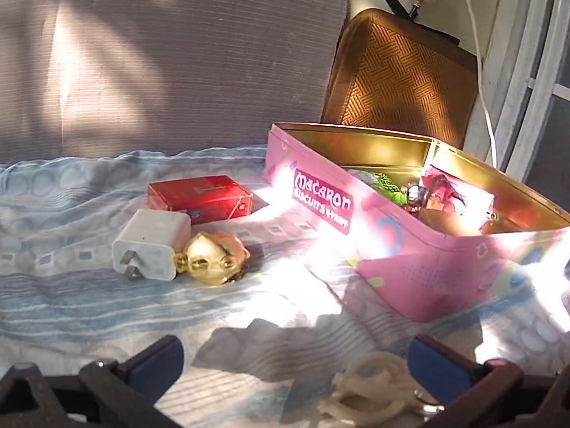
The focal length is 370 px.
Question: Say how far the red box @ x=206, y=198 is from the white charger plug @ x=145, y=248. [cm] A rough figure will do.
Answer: 10 cm.

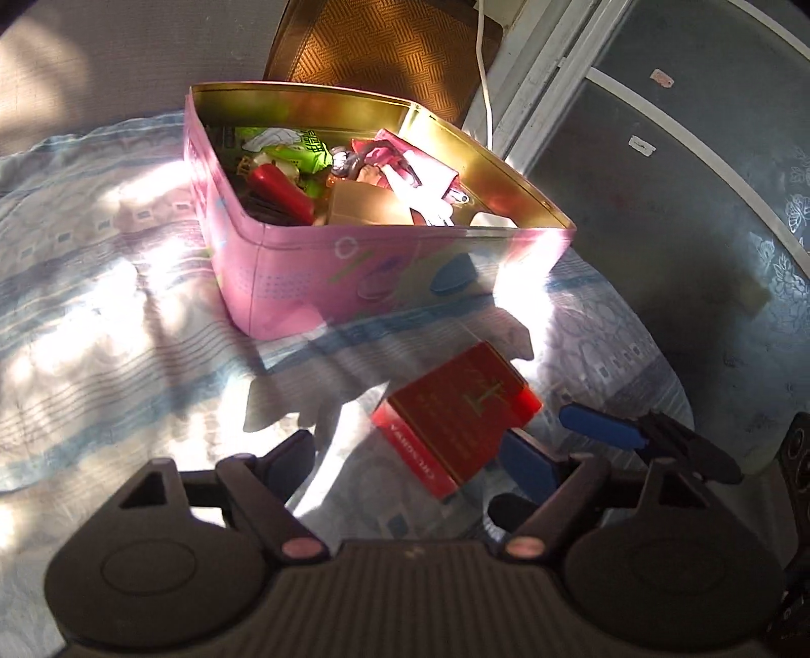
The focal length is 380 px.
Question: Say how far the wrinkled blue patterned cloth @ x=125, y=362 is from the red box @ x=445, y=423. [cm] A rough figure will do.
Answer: 17 cm.

